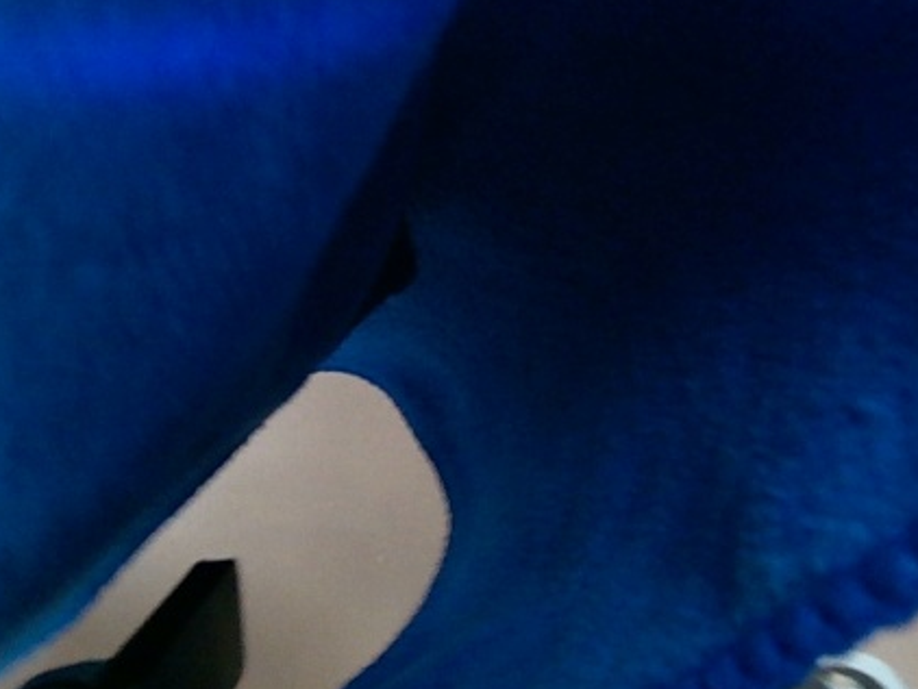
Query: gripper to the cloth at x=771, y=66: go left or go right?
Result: To reach the cloth at x=771, y=66, the hand has to go right.
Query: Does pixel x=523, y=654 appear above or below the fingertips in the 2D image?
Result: Pixel x=523, y=654 appears below the fingertips in the 2D image.
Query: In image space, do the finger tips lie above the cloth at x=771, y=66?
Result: No.
